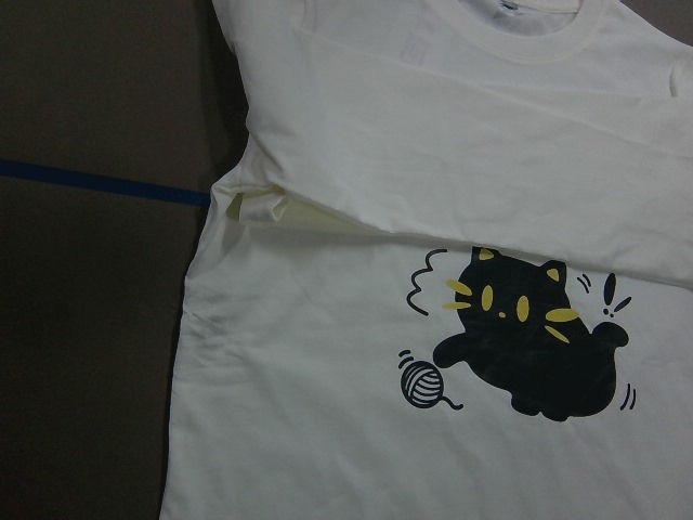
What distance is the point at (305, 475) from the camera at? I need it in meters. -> Roughly 0.305 meters.
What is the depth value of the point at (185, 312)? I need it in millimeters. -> Roughly 307 millimeters.
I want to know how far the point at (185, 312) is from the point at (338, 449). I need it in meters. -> Roughly 0.126 meters.
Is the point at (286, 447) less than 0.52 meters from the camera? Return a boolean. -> True
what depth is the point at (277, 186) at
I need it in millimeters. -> Roughly 310 millimeters.
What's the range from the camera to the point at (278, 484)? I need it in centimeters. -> Roughly 30.0 centimeters.
